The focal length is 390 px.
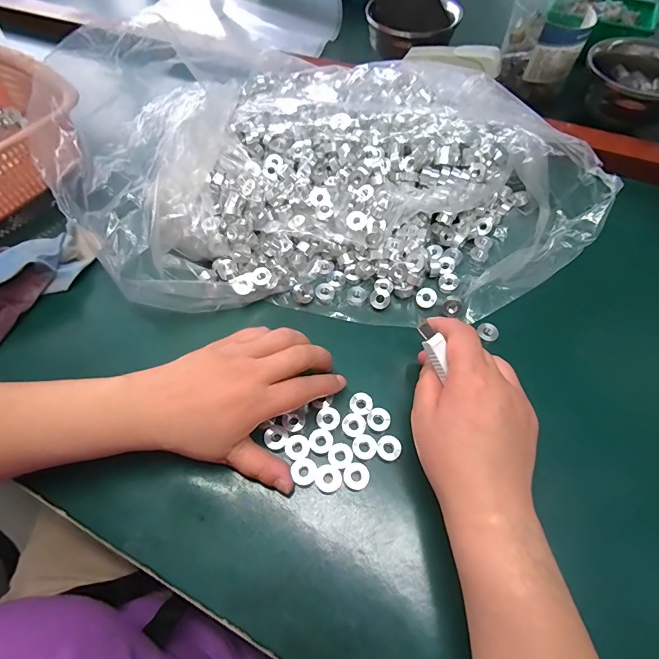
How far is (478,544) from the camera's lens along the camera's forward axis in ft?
0.697

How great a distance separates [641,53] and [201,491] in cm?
66.4

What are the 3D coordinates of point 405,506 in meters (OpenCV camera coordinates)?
(0.053, 0.124, 0.275)

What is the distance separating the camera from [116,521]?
0.267m

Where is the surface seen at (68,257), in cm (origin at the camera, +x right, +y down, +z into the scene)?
(-24.8, -6.8, 37.2)

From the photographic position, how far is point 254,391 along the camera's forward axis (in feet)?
0.866

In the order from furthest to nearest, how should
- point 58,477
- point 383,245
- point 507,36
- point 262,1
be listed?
1. point 262,1
2. point 507,36
3. point 383,245
4. point 58,477

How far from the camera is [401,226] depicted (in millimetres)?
392

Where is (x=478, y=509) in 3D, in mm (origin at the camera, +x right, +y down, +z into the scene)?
(83, 100, 217)

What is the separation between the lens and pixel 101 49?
0.317m

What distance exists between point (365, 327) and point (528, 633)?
0.229 m

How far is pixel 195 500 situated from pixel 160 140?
305 millimetres

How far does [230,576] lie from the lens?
25.5 cm

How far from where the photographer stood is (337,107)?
42.3cm

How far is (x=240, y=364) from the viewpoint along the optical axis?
0.269 meters

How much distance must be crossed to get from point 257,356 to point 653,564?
528mm

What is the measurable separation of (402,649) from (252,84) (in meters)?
0.557

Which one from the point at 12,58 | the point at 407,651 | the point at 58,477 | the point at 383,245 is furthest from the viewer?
the point at 12,58

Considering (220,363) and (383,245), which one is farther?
(383,245)

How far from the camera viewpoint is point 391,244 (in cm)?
37.4

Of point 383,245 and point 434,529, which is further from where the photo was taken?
point 383,245

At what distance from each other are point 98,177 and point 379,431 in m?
0.325

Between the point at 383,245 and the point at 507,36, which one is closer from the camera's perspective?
the point at 383,245
